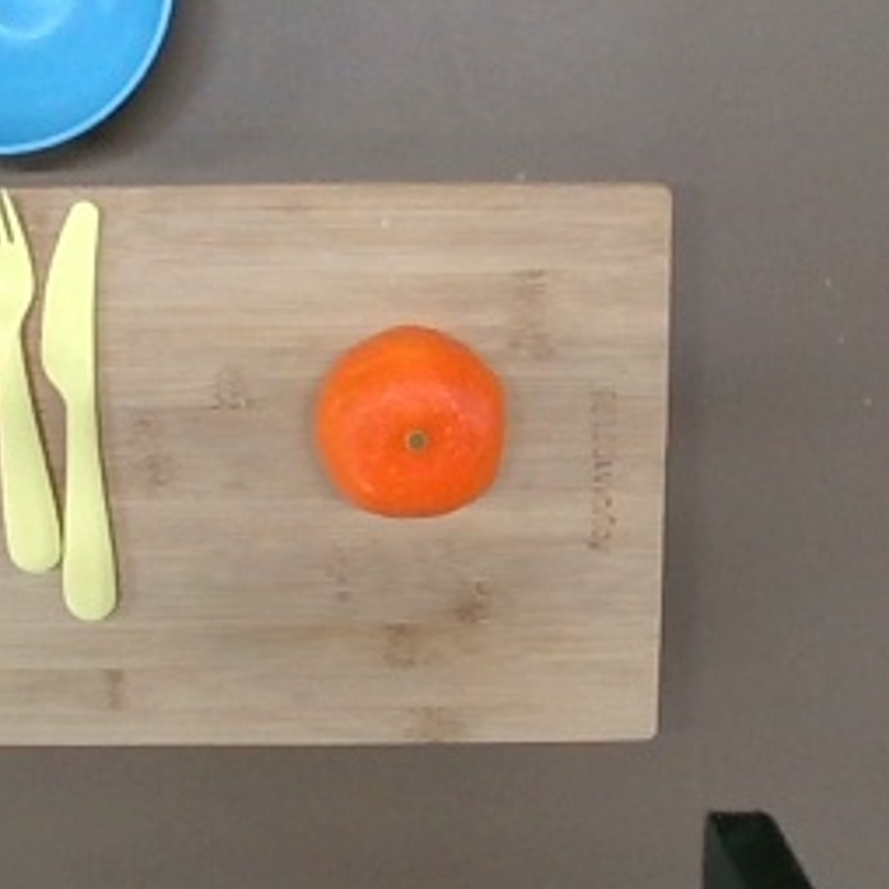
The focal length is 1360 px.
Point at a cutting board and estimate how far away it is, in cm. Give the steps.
Pixel: (285, 614)
Endpoints: (272, 185), (276, 738)
Size in the image = sqrt((276 - 272)^2 + (738 - 185)^2) = 553 px
Actual size: about 23.4 cm
Depth = focal length * actual size / size in the image = 1360 * 23.4 / 553 = 57.5 cm
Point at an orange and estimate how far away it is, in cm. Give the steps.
Pixel: (407, 421)
Endpoints: (316, 421), (505, 421)
Size in the image = 505 - 316 = 189 px
Actual size: about 7.0 cm
Depth = focal length * actual size / size in the image = 1360 * 7.0 / 189 = 50.4 cm
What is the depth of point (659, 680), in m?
0.59
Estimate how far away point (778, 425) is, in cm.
57.0
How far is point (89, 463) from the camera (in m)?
0.55
